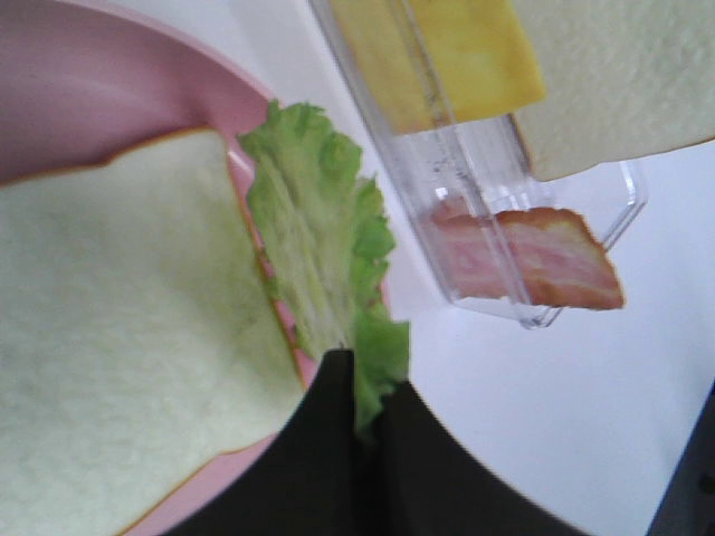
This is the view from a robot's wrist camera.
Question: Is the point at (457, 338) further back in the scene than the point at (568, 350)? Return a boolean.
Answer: false

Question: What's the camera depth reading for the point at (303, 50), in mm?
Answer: 232 millimetres

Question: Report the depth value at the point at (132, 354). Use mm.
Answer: 155 millimetres

